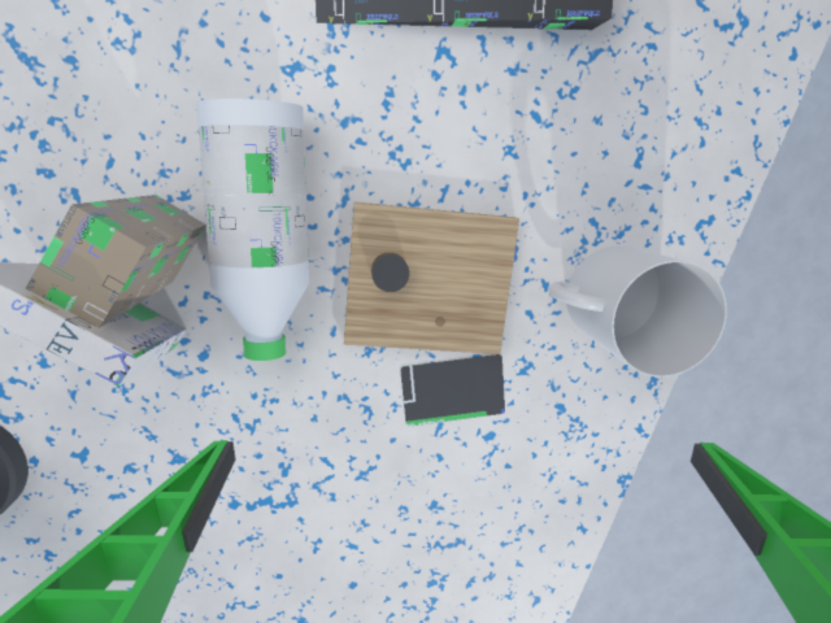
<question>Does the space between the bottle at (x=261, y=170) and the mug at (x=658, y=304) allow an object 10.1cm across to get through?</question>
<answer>Yes</answer>
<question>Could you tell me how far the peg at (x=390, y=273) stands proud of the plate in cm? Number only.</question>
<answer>1.4</answer>
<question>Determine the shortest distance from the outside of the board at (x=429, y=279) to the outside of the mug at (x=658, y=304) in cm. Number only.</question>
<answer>3.0</answer>
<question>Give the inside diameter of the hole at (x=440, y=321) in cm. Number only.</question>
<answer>0.8</answer>
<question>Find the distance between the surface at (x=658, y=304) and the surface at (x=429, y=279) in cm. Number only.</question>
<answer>19.6</answer>
